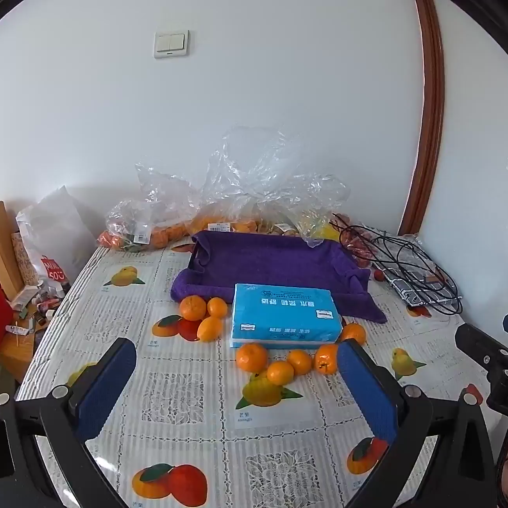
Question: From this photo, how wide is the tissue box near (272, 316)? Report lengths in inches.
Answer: I'd put it at 3.6 inches.

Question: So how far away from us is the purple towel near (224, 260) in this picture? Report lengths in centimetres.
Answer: That's 52.0 centimetres.

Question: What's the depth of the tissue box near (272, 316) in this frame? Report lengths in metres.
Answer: 0.317 metres.

